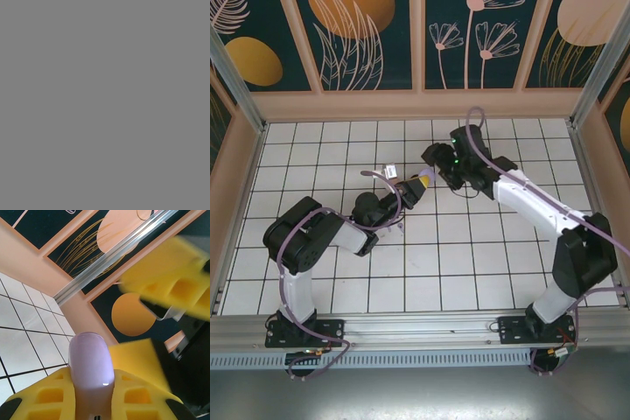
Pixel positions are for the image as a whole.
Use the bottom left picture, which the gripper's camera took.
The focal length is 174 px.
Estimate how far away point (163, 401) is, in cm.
6.3
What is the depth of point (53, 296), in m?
0.787
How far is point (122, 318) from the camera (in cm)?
70.4
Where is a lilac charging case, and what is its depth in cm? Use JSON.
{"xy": [88, 363], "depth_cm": 7.5}
